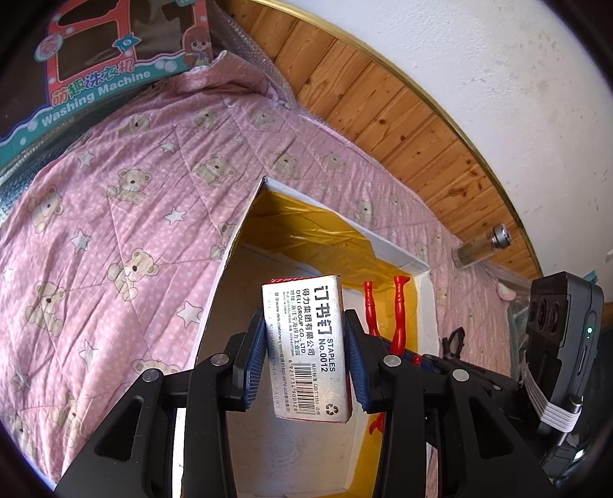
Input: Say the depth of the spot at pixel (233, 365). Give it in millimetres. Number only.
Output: 77
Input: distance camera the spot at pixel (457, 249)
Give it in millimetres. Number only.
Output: 589
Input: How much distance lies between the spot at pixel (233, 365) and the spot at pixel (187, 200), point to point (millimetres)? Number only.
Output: 255
